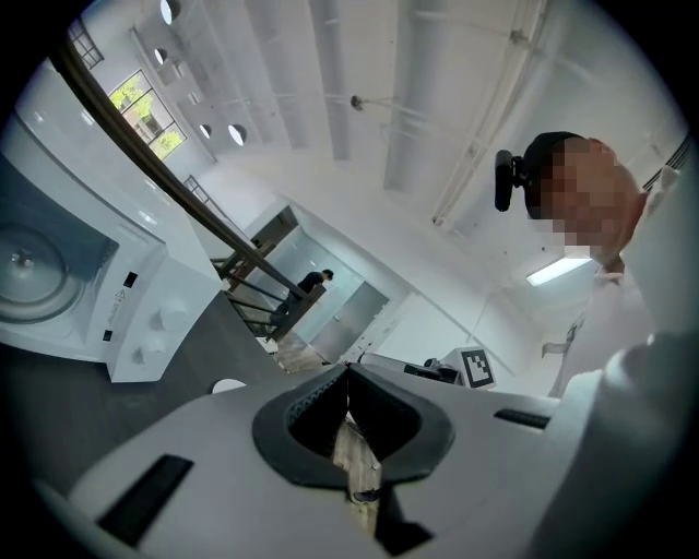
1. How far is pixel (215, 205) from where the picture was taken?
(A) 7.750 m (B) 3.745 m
B
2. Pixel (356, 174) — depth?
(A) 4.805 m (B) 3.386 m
B
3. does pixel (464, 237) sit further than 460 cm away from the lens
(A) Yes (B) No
B
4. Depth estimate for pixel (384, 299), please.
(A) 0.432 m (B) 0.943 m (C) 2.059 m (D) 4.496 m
D
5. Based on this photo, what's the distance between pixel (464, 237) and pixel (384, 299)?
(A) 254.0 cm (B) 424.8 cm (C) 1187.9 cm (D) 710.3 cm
A
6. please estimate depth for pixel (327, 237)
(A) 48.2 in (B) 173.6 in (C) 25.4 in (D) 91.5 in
B
